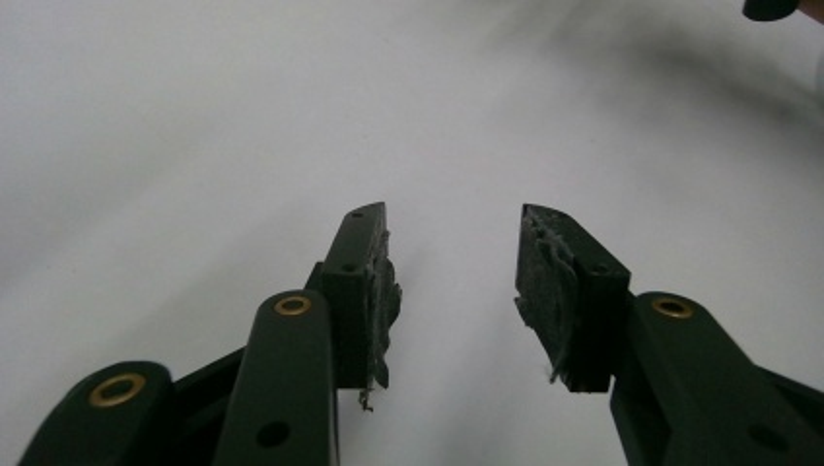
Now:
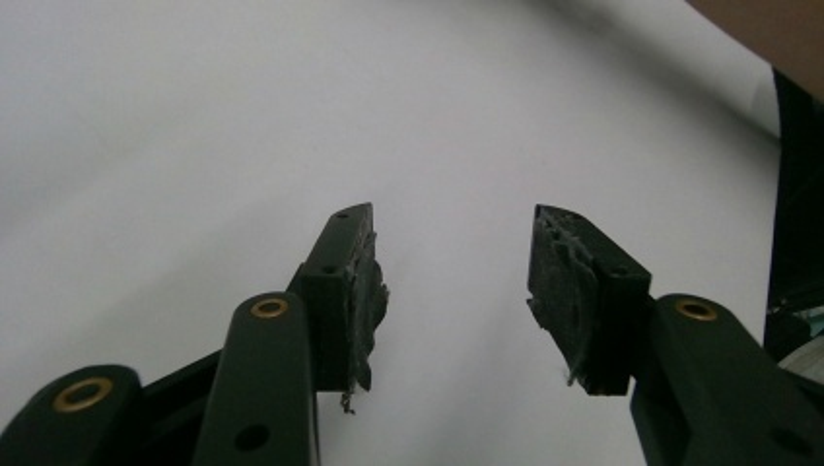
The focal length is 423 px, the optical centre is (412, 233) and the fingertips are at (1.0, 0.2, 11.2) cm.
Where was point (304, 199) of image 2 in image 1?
[324, 201]
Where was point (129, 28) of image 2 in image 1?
[176, 30]
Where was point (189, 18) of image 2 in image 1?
[229, 18]
